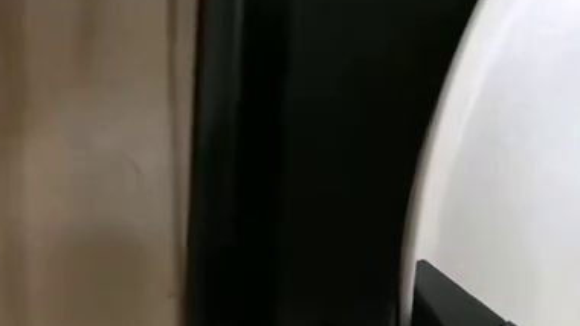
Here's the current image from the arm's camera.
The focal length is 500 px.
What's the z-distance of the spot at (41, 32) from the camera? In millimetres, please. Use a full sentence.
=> The photo places the spot at (41, 32) at a depth of 130 mm.
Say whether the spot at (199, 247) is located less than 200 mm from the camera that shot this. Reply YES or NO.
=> YES.
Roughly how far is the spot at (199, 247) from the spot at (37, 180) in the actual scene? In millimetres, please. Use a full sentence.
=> The vector from the spot at (199, 247) to the spot at (37, 180) has a length of 42 mm.
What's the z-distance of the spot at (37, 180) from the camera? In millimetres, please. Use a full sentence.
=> Along the camera's viewing axis, the spot at (37, 180) is 128 mm out.
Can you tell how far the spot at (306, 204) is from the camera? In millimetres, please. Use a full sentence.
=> Along the camera's viewing axis, the spot at (306, 204) is 126 mm out.
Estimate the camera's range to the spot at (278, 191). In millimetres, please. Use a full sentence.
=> The camera depth at the spot at (278, 191) is 125 mm.
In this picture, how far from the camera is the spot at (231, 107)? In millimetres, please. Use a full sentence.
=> Looking through the camera, the spot at (231, 107) is about 124 mm away.
